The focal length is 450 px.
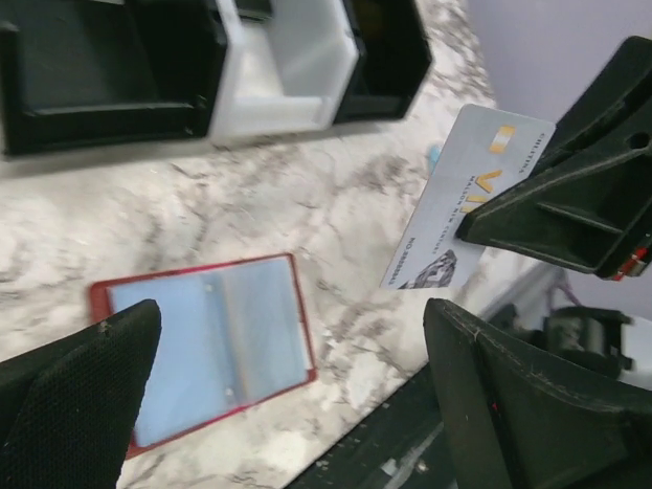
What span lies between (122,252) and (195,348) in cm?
7.5

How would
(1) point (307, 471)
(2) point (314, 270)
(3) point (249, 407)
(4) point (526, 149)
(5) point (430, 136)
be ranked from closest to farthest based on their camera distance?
(4) point (526, 149) < (3) point (249, 407) < (1) point (307, 471) < (2) point (314, 270) < (5) point (430, 136)

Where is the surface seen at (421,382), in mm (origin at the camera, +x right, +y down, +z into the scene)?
(97, 142, 464)

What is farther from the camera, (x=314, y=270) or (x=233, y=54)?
(x=314, y=270)

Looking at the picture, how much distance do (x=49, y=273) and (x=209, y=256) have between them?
0.102 m

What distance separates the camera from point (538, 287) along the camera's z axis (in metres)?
0.686

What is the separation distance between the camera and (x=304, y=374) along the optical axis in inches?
13.94

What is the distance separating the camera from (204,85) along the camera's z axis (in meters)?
0.276

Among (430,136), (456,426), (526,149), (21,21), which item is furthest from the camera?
(430,136)

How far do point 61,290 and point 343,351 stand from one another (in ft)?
0.755

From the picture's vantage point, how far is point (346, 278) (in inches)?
16.32

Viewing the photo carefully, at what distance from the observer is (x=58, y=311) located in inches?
9.69

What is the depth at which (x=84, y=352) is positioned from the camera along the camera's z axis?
0.096 m

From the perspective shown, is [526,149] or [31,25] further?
[31,25]

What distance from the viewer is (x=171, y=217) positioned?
0.998 feet

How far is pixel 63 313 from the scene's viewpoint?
9.75 inches

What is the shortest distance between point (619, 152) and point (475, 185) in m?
0.064

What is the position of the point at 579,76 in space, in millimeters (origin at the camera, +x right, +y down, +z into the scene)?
(366, -242, 664)

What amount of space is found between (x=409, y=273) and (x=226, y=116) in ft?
0.562

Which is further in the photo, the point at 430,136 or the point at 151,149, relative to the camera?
the point at 430,136

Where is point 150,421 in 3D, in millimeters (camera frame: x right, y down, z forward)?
(-102, 103, 258)

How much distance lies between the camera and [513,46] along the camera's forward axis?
709mm

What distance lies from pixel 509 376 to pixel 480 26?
773 mm
